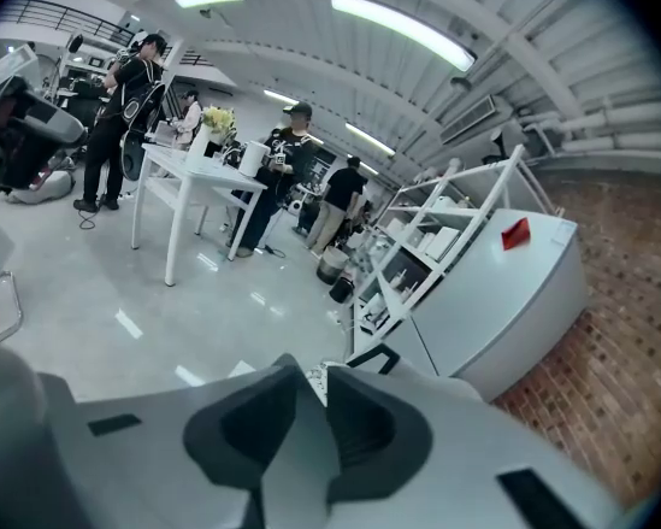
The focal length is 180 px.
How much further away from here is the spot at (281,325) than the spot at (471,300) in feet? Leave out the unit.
1.9
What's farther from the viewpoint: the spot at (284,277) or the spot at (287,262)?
spot at (287,262)
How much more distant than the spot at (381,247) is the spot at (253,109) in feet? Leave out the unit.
5.0
